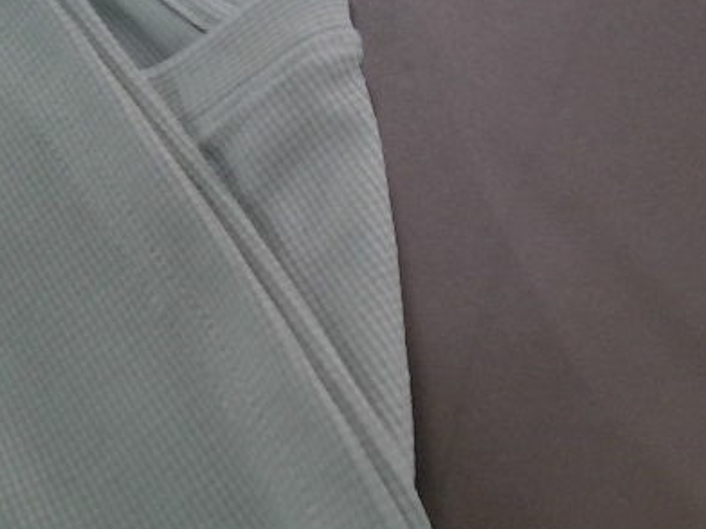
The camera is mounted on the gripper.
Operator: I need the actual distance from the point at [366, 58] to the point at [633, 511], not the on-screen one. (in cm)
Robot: 11.4 cm or so.
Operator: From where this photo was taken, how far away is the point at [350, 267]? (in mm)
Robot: Estimated at 181 mm.
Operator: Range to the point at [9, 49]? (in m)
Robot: Somewhere near 0.196 m.
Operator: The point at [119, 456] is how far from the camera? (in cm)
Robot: About 17.3 cm from the camera.
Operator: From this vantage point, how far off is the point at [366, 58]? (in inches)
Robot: Looks like 7.6 in.
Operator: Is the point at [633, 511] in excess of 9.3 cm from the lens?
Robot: Yes
